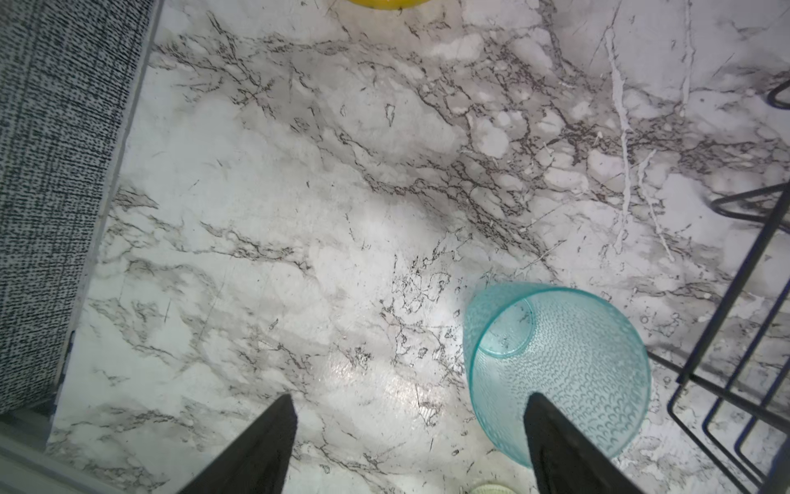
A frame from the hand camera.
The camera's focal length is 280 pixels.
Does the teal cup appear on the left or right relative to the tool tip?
right
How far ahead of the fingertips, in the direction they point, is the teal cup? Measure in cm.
around 10.0 cm
